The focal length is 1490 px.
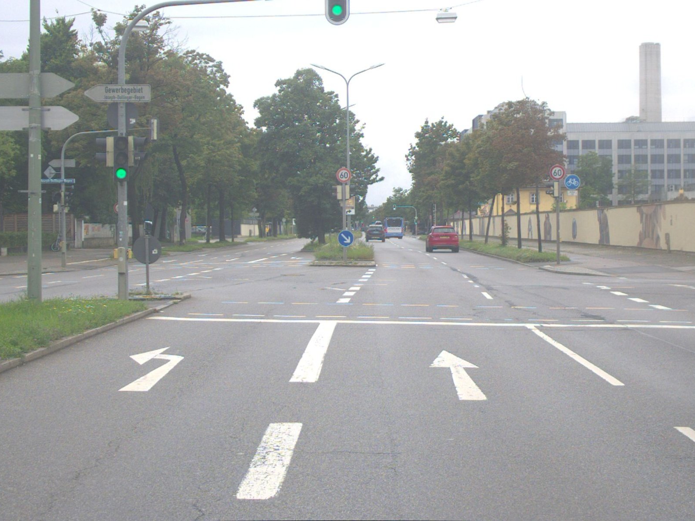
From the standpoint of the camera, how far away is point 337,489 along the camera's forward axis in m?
8.57

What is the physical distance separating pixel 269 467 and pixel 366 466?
0.61 meters

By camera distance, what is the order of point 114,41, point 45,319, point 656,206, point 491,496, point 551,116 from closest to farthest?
point 491,496 < point 45,319 < point 551,116 < point 656,206 < point 114,41

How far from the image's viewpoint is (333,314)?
82.4 feet

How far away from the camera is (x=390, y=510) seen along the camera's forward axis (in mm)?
8112

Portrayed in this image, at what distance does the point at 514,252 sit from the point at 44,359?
57.5 meters

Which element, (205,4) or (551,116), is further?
(551,116)

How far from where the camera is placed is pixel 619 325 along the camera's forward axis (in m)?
22.7

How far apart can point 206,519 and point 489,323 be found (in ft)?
52.0

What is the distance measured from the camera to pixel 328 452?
32.6 ft

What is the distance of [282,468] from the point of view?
9.28 meters

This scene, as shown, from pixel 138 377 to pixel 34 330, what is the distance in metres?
3.03

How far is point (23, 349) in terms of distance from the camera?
15.6 meters

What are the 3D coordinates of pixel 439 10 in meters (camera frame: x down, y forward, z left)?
(-8.45, 50.55, -3.13)

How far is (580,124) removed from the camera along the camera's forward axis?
208 feet

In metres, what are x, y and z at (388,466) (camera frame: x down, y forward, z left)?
(1.30, 9.40, -0.26)

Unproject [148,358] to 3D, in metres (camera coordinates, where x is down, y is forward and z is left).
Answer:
(1.09, 16.70, 2.23)

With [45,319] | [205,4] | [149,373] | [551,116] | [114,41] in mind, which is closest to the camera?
[149,373]

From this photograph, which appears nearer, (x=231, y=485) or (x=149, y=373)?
(x=231, y=485)

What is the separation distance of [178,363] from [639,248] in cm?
6233

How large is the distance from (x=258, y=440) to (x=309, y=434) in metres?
0.52

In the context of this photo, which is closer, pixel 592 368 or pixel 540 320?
pixel 592 368

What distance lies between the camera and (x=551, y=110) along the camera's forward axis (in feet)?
208
